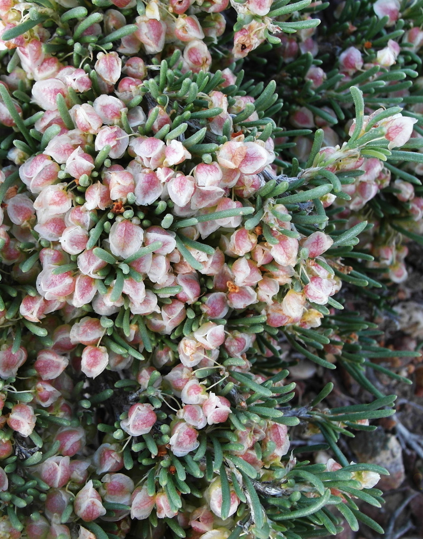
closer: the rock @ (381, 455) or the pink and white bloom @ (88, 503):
The pink and white bloom.
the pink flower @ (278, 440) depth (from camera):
20 centimetres.
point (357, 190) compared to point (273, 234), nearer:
Point (273, 234).
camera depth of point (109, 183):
19 centimetres.
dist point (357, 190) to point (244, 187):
6 centimetres.
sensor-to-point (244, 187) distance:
19 centimetres.
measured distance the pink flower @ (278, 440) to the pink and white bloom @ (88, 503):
5 centimetres.
